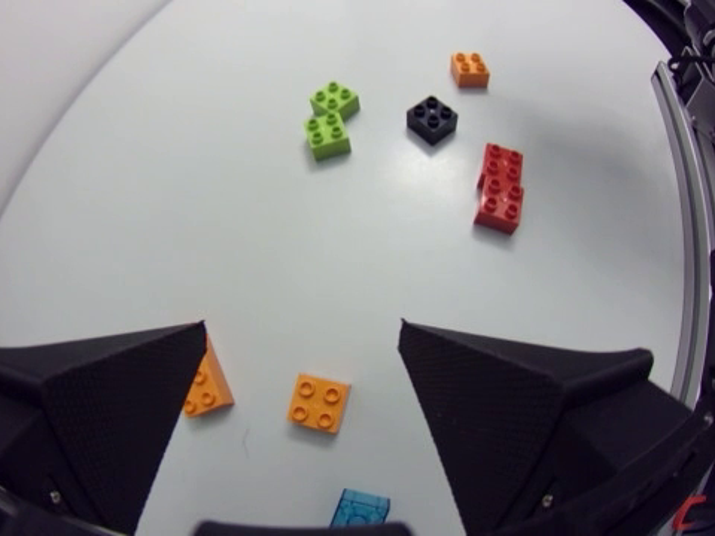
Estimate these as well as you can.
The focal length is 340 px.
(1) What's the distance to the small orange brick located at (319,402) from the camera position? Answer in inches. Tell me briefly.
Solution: Looks like 8 in.
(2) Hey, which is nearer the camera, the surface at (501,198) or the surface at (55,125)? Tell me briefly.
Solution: The nearer one is the surface at (501,198).
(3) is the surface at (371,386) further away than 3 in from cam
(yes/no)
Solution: Yes
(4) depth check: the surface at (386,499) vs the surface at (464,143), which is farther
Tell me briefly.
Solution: I think the surface at (464,143).
